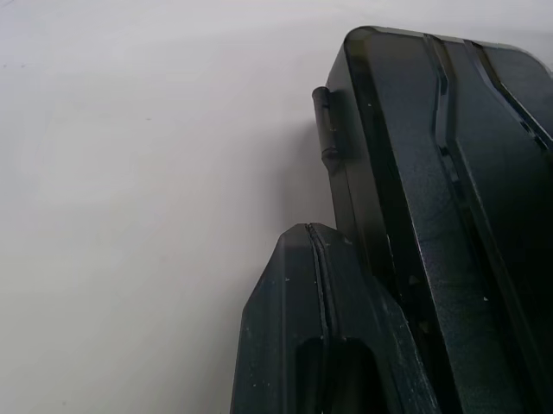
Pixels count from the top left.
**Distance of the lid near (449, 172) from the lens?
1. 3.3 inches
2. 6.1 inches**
1.

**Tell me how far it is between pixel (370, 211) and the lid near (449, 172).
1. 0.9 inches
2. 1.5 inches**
1.

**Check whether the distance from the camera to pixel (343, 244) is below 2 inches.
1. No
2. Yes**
1.

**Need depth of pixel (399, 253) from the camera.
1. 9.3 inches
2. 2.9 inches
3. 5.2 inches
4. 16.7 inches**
2.

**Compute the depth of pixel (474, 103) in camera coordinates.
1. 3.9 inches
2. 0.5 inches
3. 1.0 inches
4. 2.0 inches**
1.

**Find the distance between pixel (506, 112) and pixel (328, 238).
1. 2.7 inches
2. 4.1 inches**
1.

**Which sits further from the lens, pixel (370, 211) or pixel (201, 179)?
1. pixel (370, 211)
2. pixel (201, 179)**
2.

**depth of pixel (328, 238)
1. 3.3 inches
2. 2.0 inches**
1.

